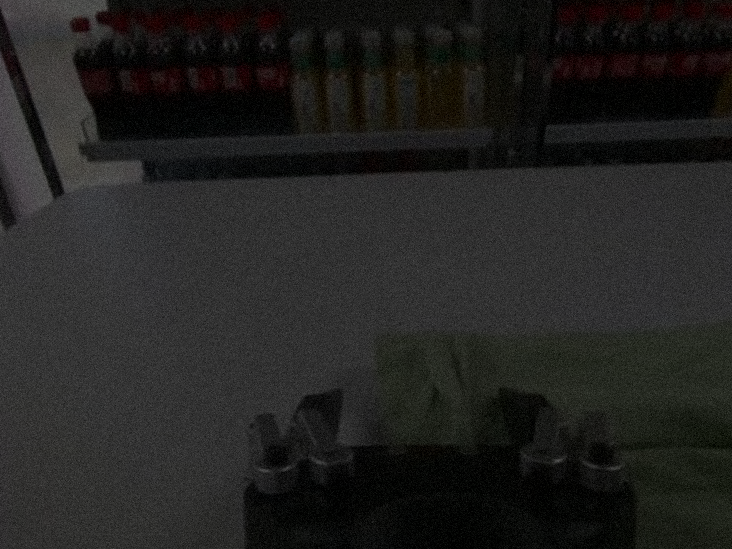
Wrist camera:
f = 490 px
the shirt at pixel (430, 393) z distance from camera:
0.25 meters
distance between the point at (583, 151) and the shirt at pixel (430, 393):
1.25 meters
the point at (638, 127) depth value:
1.07 meters
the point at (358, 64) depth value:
1.06 meters
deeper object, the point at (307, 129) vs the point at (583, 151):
The point at (583, 151)
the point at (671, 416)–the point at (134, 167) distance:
1.62 meters
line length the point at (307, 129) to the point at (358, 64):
0.18 meters
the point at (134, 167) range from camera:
1.55 meters
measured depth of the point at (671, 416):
0.23 meters
